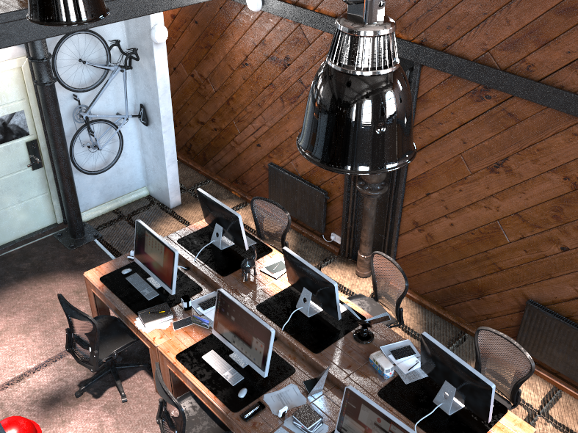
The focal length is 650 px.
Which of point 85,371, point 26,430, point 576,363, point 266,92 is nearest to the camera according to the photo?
point 26,430

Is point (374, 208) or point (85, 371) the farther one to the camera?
point (374, 208)

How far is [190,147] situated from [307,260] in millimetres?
2923

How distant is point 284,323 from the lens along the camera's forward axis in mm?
6032

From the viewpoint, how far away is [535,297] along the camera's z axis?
6240 millimetres

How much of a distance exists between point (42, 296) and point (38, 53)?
8.79 ft

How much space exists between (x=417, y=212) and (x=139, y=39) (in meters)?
3.89

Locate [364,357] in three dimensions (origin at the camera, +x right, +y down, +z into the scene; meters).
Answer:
(0.67, 1.24, 5.70)

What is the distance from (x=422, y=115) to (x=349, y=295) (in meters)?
2.29

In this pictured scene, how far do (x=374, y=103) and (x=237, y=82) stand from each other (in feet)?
21.0

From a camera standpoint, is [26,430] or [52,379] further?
[52,379]

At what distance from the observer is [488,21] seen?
5.52m

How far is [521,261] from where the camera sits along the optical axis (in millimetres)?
6207

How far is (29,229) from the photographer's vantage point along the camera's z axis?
8391 mm

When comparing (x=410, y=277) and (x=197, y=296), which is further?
(x=410, y=277)

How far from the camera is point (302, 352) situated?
5638mm

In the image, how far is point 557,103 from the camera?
5292 mm

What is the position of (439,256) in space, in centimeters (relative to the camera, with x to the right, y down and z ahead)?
(162, 43, 696)

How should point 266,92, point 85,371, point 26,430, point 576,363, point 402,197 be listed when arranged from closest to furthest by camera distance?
point 26,430
point 576,363
point 85,371
point 402,197
point 266,92

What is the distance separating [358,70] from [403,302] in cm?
556

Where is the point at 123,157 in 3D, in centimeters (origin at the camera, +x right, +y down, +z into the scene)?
(-221, -79, 876)

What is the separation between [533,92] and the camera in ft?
17.7

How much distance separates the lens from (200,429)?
17.6ft
